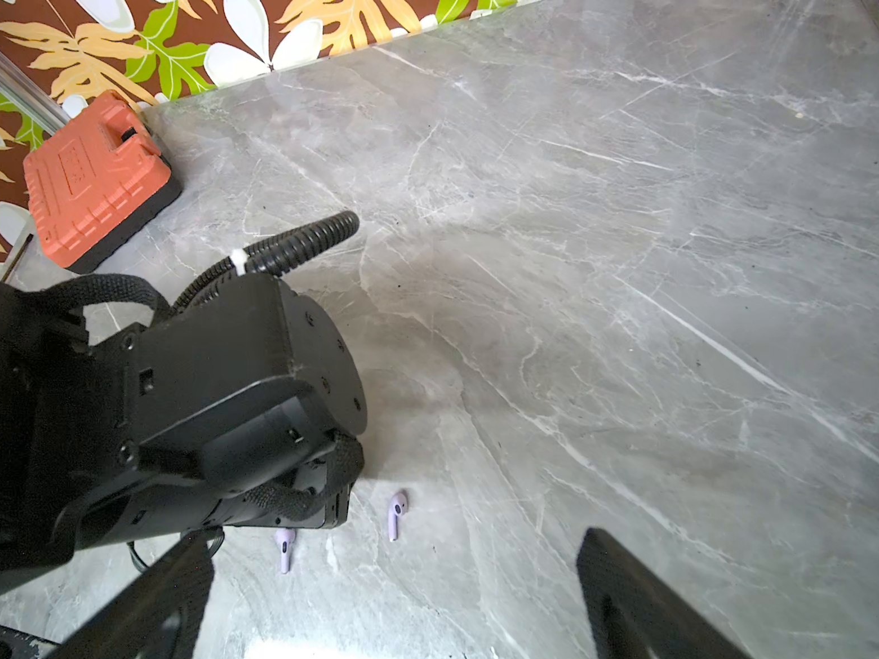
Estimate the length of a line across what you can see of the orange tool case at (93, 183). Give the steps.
Physical size ≈ 19.2 cm
Edge pixels: (37, 231), (150, 137)
Size in pixels = sqrt((150 - 37)^2 + (231 - 137)^2) = 147 px
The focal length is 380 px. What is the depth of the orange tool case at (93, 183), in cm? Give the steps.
Distance from the camera = focal length * physical size / size in pixels = 380 * 19.2 / 147 = 49.6 cm
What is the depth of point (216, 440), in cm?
12.0
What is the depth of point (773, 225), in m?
0.299
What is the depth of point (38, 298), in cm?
14.1
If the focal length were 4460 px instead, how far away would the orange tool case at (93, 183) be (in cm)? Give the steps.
Distance from the camera = focal length * physical size / size in pixels = 4460 * 19.2 / 147 = 582.5 cm
